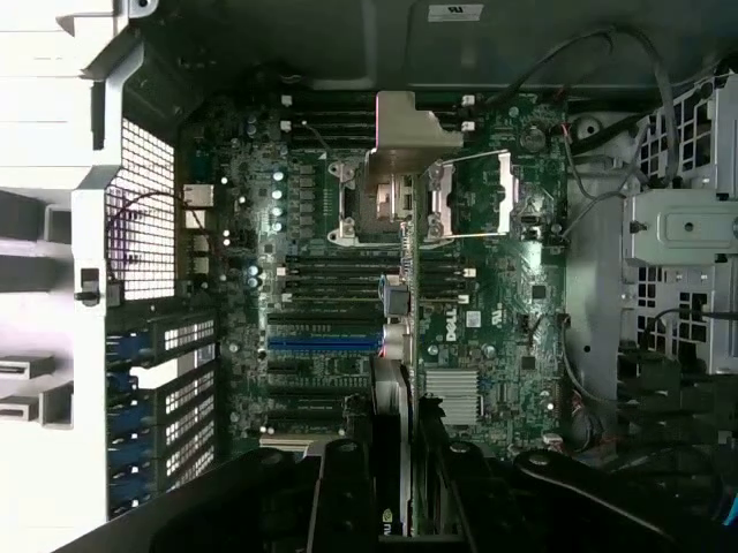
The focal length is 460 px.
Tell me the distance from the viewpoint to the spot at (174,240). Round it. 13 in
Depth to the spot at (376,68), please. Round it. 13 in
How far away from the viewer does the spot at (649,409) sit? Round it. 12 in
